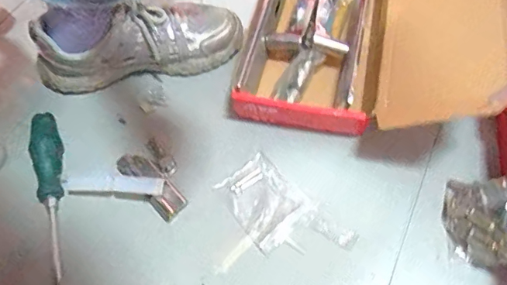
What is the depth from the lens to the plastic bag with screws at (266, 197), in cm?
48.5
